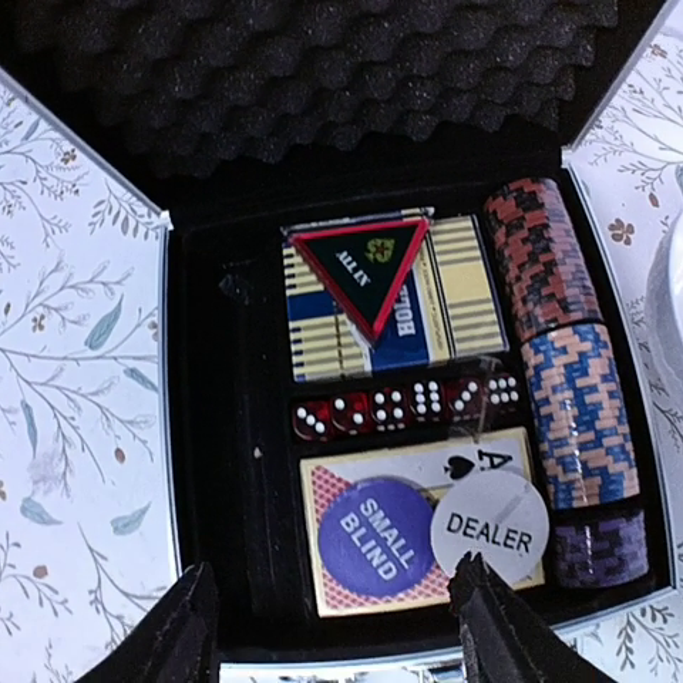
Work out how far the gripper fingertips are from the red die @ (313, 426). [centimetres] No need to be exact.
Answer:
Around 10 centimetres.
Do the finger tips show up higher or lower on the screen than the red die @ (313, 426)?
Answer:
Lower.
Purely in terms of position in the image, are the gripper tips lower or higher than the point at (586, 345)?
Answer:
Lower.
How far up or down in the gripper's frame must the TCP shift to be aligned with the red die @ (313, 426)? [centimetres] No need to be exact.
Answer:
Down by 3 centimetres.
